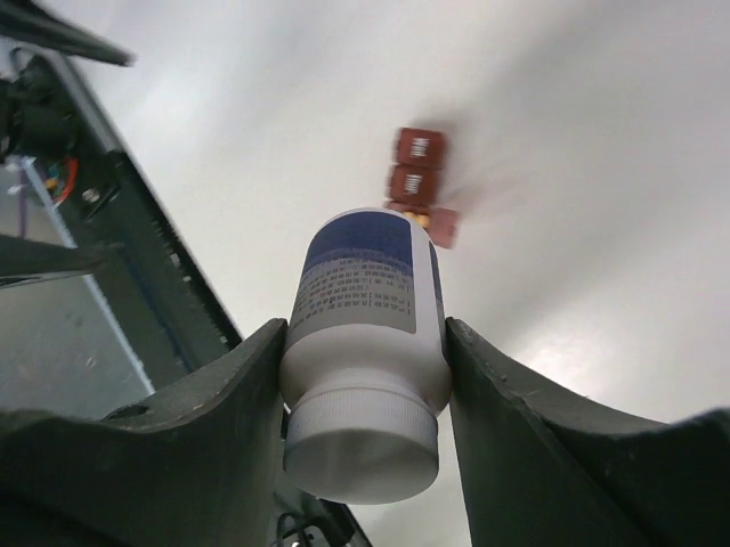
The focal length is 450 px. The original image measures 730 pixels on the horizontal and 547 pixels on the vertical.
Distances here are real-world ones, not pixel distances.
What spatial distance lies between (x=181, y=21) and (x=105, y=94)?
128mm

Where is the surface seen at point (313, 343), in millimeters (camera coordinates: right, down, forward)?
(-15, 17, 114)

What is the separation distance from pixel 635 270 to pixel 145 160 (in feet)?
1.57

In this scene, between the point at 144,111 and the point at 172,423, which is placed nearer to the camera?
the point at 172,423

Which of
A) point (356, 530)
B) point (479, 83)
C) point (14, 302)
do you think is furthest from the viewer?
point (14, 302)

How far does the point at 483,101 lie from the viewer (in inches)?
13.62

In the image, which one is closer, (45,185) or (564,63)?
(564,63)

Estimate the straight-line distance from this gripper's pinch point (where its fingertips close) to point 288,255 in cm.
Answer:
28.8

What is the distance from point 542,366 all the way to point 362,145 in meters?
0.23

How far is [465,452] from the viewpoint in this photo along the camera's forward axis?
0.371 ft

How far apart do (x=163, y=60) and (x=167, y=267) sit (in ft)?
0.71

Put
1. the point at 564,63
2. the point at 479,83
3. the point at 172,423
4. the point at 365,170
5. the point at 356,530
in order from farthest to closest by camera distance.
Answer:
1. the point at 356,530
2. the point at 365,170
3. the point at 479,83
4. the point at 564,63
5. the point at 172,423

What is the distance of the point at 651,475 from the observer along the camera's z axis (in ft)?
0.14

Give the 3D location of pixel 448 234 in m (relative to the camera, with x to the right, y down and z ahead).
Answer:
(0.056, -0.030, 0.320)

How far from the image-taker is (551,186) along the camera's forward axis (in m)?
0.33

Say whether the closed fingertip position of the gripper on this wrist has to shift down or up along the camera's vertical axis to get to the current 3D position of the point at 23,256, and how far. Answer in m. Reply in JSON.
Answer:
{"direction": "up", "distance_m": 0.025}

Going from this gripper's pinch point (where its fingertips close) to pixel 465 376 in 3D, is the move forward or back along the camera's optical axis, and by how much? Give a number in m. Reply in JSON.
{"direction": "back", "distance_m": 0.037}

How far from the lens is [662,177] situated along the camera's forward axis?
0.31 meters

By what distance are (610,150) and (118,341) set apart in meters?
0.53

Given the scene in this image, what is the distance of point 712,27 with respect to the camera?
28.9 cm

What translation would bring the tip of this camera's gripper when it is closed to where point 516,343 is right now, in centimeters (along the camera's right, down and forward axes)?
(11.7, 3.7, 20.4)

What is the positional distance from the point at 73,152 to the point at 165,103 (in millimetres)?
136

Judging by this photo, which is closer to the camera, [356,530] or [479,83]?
[479,83]

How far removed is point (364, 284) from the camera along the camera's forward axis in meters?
0.12

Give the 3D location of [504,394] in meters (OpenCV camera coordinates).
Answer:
(0.025, 0.022, 0.083)

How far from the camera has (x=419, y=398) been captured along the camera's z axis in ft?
0.35

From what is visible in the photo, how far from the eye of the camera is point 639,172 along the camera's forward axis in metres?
0.31
